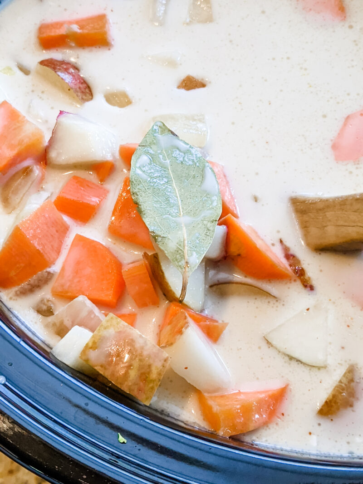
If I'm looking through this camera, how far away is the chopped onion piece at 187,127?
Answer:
26.4cm
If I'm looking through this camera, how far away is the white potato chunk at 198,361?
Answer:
22.0cm
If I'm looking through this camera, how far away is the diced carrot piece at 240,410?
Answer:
22.0cm
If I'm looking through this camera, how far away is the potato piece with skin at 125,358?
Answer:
21.2cm
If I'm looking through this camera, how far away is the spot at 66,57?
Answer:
28.2cm
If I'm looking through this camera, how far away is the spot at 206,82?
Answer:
27.9cm
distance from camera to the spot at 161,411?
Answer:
22.7cm
